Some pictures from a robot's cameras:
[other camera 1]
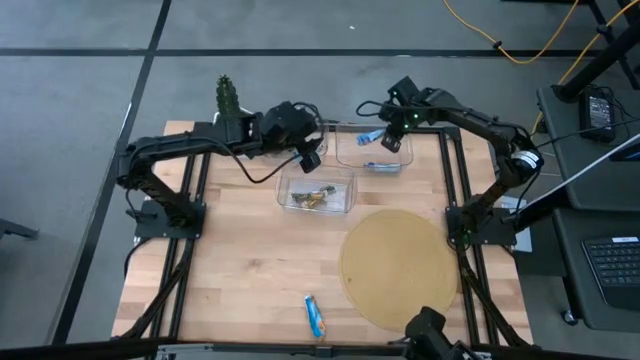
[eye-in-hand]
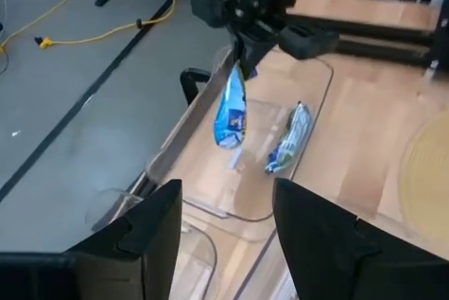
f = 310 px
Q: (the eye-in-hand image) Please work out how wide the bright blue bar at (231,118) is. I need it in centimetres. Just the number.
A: 3.1
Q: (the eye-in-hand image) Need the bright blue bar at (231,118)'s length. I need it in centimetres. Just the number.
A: 9.9
